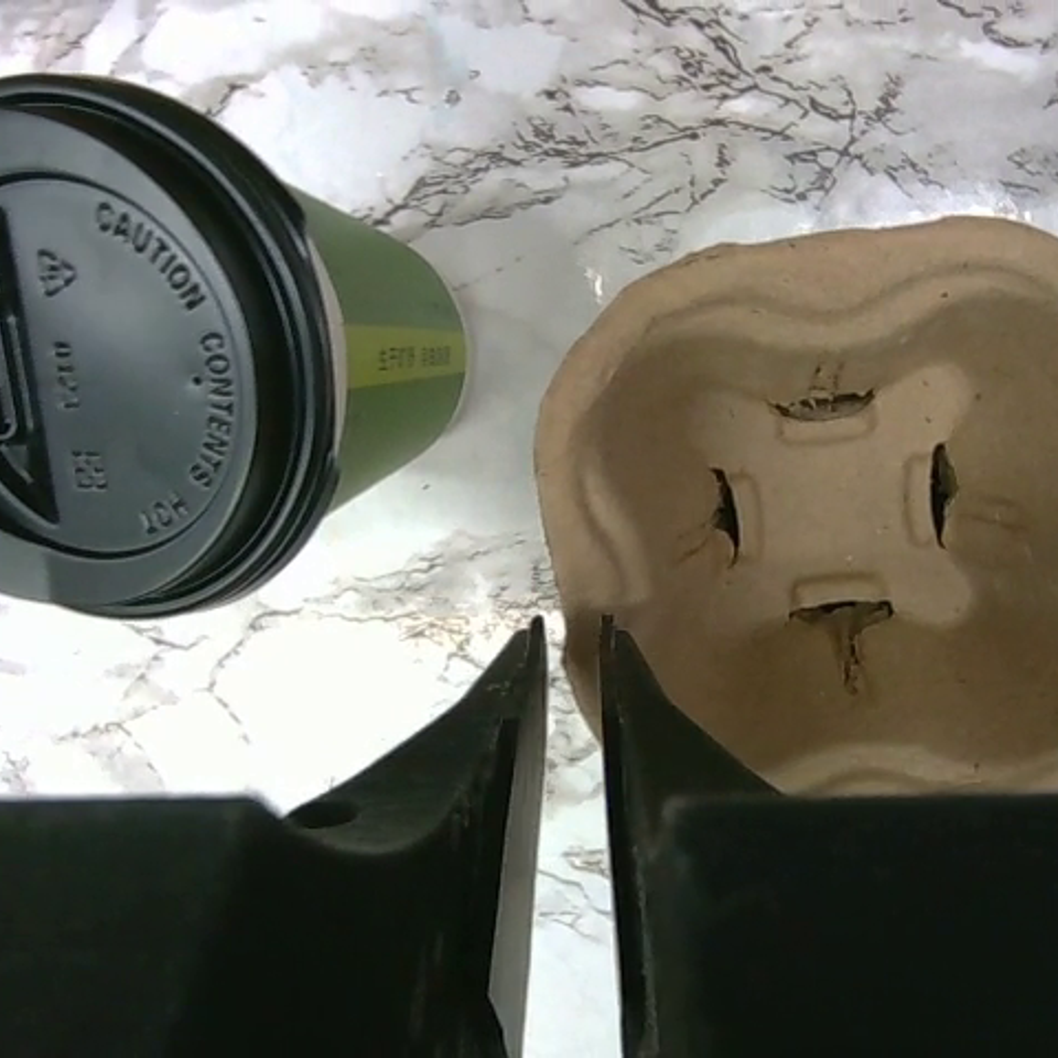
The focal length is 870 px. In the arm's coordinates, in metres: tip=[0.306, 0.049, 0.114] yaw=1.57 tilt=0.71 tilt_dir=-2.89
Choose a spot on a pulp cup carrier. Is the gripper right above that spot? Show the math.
Pulp cup carrier: pixel (889, 441)
Spot straight below the gripper: (581, 636)
Error right in the picture: about 0.055 m
Error up in the picture: about 0.032 m
Picture right, in the arm's axes = (cos(yaw), sin(yaw)) = (cos(1.57), sin(1.57)) = (0.001, 1.000)
Picture up, in the arm's axes = (-sin(yaw), cos(yaw)) = (-1.000, 0.001)
Move = error right * picture right + error up * picture up = 0.055 * (0.001, 1.000) + 0.032 * (-1.000, 0.001) = (-0.032, 0.055) m
Target = tip + move = (0.306, 0.049) + (-0.032, 0.055) = (0.274, 0.104) m
Length of the move = sqrt((-0.032)^2 + 0.055^2) = 0.064 m
Lined up (within 0.02 m)? 0.064 >= 0.02, so no
